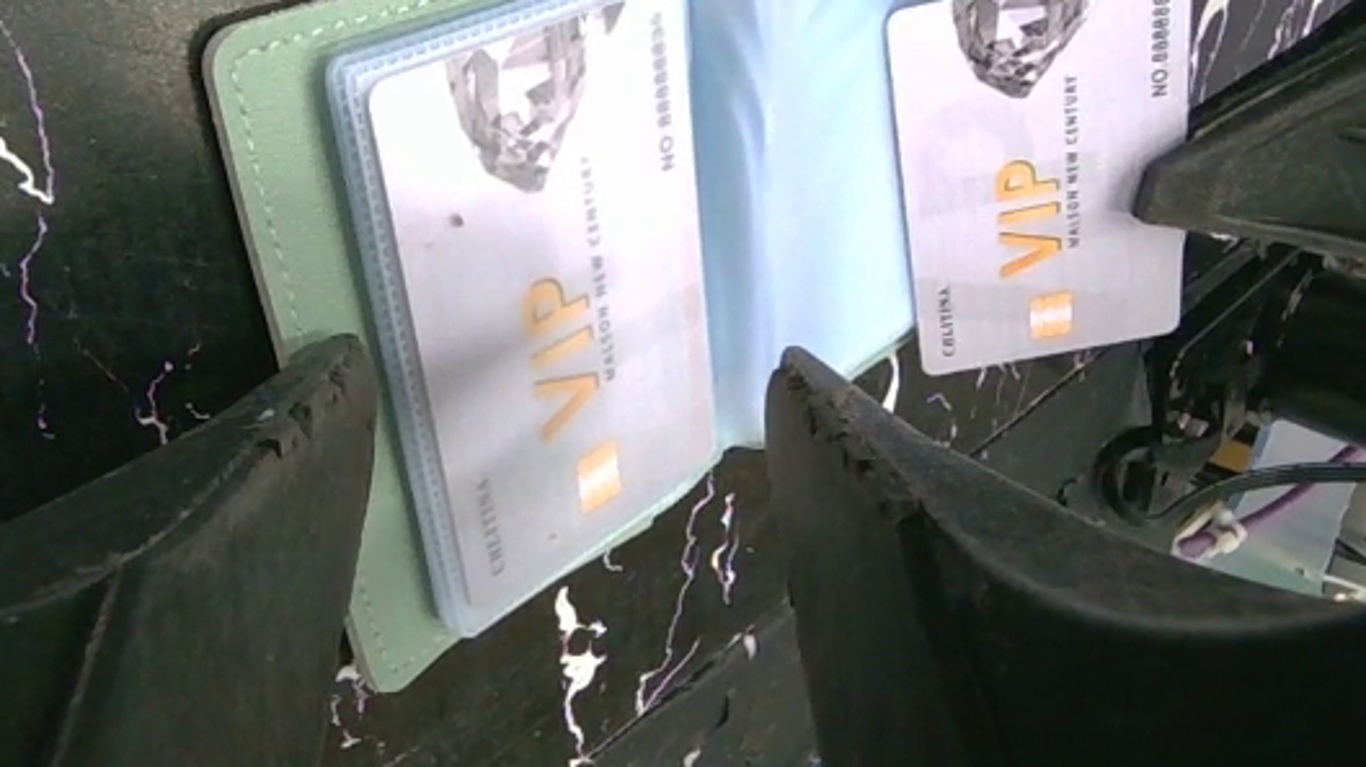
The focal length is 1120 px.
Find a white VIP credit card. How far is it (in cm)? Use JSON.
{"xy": [1039, 63], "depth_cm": 20.3}
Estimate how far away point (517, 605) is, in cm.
17.7
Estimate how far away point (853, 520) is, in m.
0.10
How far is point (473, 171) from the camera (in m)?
0.15
